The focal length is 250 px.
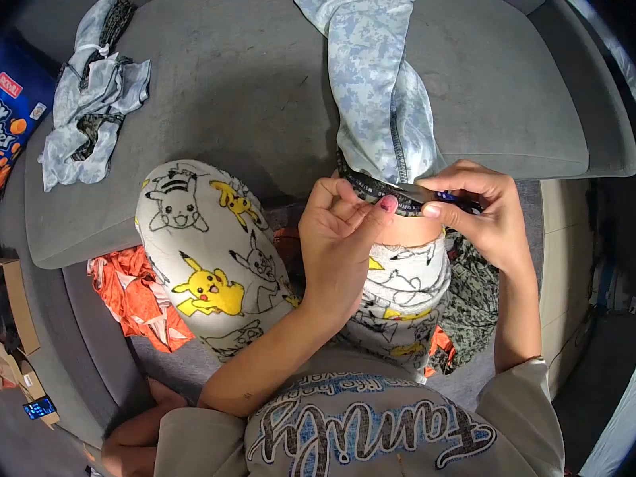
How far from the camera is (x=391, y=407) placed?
0.611 ft

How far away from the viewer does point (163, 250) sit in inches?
7.43

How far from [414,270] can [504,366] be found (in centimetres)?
20.8

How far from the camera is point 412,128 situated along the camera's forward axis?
209 mm

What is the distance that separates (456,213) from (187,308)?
266mm

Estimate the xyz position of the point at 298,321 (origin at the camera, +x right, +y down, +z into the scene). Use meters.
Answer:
(-0.015, 0.066, 0.187)

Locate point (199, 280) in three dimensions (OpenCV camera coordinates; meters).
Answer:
(-0.111, 0.038, 0.210)

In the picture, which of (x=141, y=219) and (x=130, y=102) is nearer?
(x=141, y=219)

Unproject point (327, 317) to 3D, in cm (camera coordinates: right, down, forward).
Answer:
(0.7, 6.0, 17.9)

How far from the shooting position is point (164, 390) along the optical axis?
66.2cm

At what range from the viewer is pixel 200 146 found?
0.258 metres

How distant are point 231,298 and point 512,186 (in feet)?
0.921

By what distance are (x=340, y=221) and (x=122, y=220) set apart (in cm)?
31.0

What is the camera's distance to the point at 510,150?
279mm

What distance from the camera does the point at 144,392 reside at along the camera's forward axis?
0.639 metres

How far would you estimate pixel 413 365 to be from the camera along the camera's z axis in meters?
0.327

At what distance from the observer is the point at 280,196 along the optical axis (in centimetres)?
31.0

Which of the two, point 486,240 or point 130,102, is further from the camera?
point 130,102

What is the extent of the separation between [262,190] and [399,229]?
0.172m

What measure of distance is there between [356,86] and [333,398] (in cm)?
32.6
